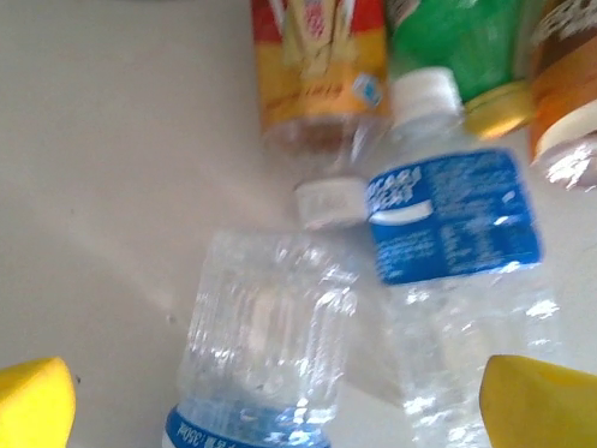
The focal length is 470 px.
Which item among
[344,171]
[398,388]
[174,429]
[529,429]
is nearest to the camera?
[529,429]

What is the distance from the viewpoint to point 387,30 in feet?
0.72

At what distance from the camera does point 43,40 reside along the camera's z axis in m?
0.24

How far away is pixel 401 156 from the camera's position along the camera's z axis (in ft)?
0.66

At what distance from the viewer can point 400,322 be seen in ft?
0.75

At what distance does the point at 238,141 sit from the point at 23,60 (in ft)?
0.40

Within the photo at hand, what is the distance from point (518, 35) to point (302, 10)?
4.06 inches

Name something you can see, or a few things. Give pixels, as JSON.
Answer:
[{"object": "clear blue-labelled bottle", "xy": [268, 340]}]

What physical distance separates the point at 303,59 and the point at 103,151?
4.44 inches

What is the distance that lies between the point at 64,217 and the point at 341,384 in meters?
0.16

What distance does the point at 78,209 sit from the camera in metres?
0.23

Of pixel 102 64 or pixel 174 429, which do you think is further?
pixel 102 64

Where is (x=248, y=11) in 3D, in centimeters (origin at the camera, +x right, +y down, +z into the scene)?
(-2.8, -11.6, 25.1)

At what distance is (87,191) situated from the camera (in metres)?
0.23

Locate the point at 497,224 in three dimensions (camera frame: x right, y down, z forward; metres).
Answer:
(0.073, 0.000, 0.177)

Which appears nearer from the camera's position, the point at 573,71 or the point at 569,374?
the point at 569,374

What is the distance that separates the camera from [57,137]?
0.23m

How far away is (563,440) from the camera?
0.237 ft
